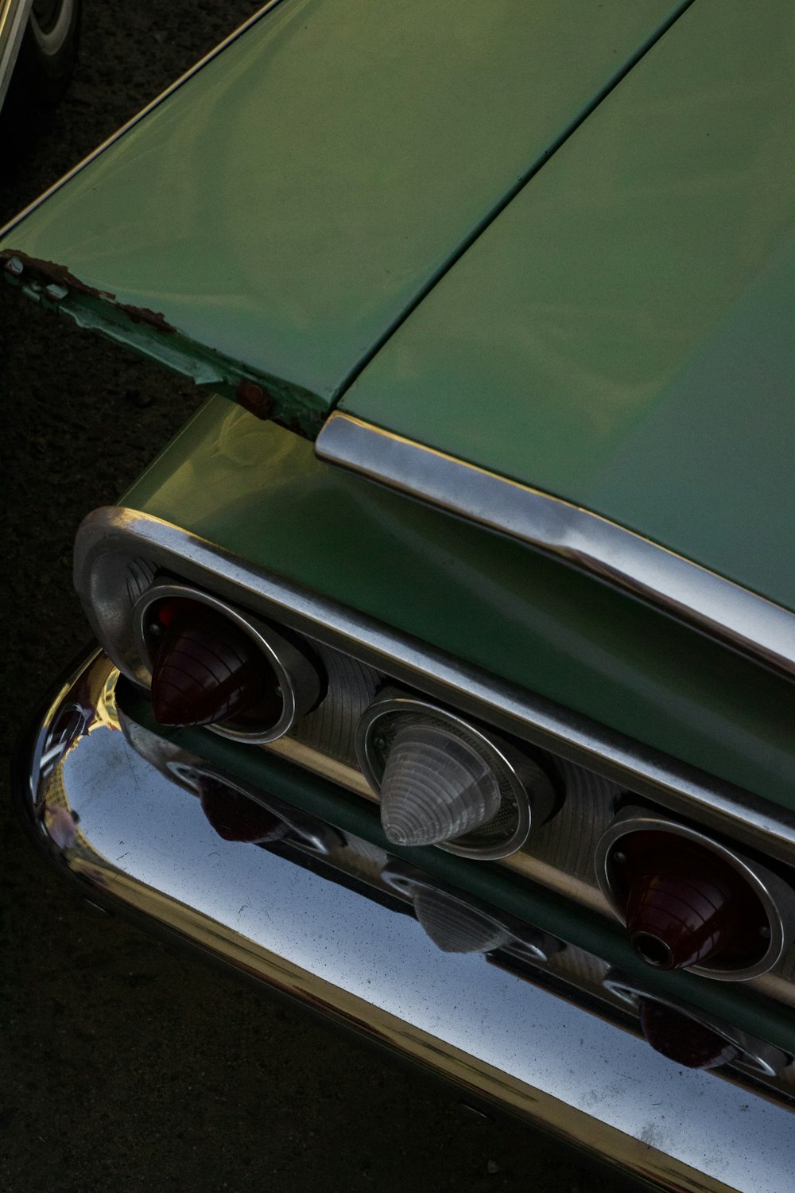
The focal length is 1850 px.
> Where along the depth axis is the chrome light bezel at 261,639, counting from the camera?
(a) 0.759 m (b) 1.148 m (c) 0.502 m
(b)
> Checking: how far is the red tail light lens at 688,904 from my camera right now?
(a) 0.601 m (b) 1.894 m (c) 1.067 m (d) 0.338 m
(c)
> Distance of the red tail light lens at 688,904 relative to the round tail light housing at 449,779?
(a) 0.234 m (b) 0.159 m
(b)
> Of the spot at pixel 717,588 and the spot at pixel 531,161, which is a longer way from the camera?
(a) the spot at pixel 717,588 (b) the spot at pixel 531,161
(b)
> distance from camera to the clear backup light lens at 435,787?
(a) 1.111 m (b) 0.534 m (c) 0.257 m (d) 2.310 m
(a)
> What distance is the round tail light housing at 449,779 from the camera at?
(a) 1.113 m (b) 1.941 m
(a)
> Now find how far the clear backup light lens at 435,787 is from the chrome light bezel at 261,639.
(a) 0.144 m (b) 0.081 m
(a)
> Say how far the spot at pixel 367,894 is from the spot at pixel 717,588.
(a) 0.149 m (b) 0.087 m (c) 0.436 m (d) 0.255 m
(c)
